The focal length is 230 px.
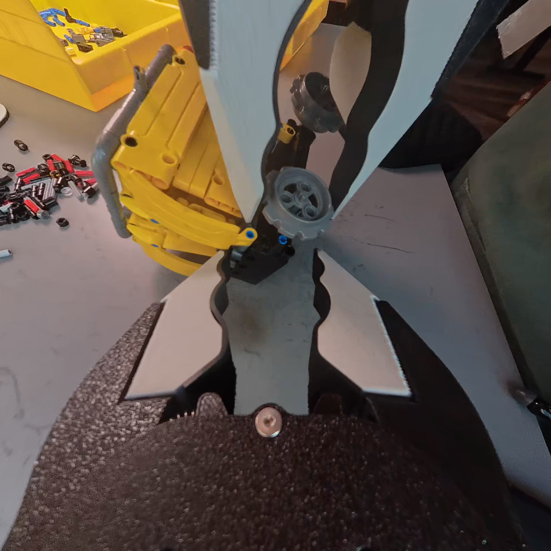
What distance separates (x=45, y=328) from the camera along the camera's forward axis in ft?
0.520

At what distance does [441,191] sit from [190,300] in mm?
300

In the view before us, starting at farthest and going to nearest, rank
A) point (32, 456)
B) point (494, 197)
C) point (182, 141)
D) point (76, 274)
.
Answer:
point (494, 197) → point (76, 274) → point (32, 456) → point (182, 141)

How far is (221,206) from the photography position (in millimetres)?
117

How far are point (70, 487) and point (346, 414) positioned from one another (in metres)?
0.066

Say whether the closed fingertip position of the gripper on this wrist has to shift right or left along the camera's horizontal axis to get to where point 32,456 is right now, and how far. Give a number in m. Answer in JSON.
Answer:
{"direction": "left", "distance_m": 0.134}

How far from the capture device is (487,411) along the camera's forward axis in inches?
6.22

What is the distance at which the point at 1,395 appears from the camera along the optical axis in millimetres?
139

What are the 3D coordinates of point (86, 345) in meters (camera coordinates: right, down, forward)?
(-0.128, 0.047, 0.156)

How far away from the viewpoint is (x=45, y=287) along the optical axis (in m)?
0.172

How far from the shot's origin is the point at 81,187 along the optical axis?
8.41 inches

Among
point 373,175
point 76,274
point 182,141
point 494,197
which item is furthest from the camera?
point 373,175

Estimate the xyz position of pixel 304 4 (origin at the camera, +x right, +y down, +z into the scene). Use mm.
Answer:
(7, -69, 59)

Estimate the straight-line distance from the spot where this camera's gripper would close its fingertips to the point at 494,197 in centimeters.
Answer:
22.4

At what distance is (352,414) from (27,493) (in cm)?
16.0

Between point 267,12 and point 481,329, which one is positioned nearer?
point 267,12

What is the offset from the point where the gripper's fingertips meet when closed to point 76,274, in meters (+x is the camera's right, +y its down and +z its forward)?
(-0.155, 0.013, 0.027)

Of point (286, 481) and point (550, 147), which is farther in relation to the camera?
point (550, 147)

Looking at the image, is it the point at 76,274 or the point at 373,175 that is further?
the point at 373,175

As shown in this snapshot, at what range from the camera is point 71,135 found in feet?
0.832

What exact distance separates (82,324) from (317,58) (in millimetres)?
518

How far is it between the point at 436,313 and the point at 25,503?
0.274 metres

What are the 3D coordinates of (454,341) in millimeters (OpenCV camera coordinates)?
(139, 52, 180)

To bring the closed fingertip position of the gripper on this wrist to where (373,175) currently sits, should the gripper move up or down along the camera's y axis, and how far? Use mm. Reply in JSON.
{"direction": "up", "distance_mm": 101}

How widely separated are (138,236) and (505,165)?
323 millimetres

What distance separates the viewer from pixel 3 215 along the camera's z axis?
193 mm

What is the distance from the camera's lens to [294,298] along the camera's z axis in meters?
0.186
